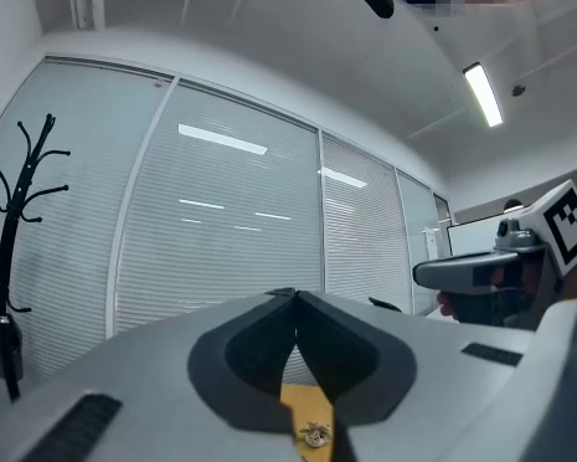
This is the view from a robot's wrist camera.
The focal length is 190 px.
what is distance of the spot at (x=317, y=77) to the camera
I need it in feet. Round it. 5
Distance between the spot at (x=364, y=268) and the spot at (x=396, y=143) please
I need it in feet. Round it. 6
Could you check if the spot at (x=345, y=41) is closer to the camera than 3.1 feet? Reply YES or NO. NO.
Say the depth of the spot at (x=364, y=268). I need it in feet. Round it. 4
distance from camera to the spot at (x=377, y=104) (feet)? Round it. 6
So how far away from us is the spot at (x=396, y=143) in this picture (feet)? Round it. 7
